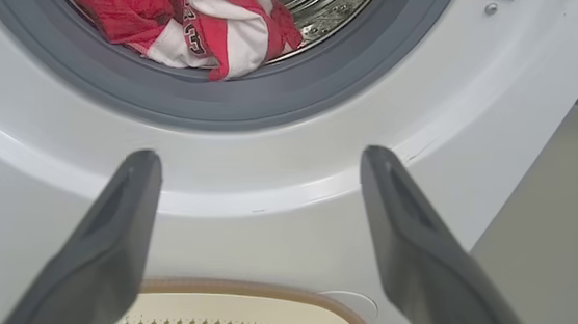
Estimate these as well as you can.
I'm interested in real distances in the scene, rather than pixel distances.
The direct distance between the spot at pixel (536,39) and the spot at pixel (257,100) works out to 20.7 cm.
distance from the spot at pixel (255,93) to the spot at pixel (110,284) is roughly 32.2 cm
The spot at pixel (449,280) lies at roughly 7.5 cm from the camera.
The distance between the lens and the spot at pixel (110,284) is 8.1 cm.
